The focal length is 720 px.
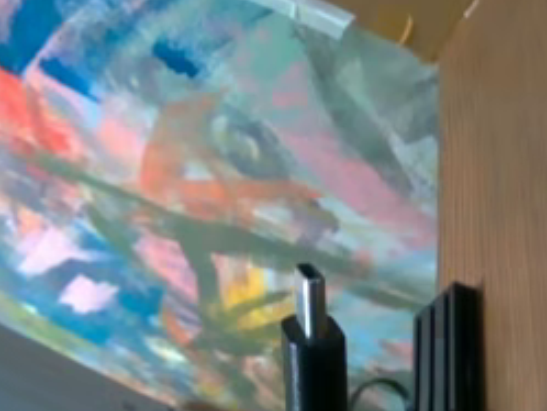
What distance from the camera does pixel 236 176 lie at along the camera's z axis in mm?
1038

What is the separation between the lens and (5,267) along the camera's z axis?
1.31 meters

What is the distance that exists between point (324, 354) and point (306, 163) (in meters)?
0.91

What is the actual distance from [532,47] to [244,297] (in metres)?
0.80

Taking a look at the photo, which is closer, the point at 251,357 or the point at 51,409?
the point at 51,409

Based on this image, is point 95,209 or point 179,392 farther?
point 179,392

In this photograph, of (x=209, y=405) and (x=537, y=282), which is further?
(x=209, y=405)

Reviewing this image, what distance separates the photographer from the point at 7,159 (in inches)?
42.95

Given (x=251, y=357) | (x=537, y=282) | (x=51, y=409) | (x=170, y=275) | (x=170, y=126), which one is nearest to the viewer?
(x=51, y=409)

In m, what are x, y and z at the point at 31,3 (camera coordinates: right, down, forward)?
(-0.288, -0.241, 0.873)

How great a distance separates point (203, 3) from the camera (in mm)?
832

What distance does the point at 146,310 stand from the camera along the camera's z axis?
1.36 m

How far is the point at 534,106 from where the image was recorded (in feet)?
1.78

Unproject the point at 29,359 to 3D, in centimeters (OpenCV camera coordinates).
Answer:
(-11.4, 7.2, 33.5)

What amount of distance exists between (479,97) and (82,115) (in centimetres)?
57.1

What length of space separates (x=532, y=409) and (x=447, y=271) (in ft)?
0.62

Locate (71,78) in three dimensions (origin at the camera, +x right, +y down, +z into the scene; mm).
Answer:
(-263, -165, 949)

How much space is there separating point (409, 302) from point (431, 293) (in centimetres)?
4.7

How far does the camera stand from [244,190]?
105.9 centimetres

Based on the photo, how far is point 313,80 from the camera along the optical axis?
0.89 metres

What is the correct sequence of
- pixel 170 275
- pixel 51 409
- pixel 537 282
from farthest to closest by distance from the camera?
1. pixel 170 275
2. pixel 537 282
3. pixel 51 409

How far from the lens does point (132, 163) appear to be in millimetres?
1054

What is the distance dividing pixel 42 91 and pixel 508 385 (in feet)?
2.47
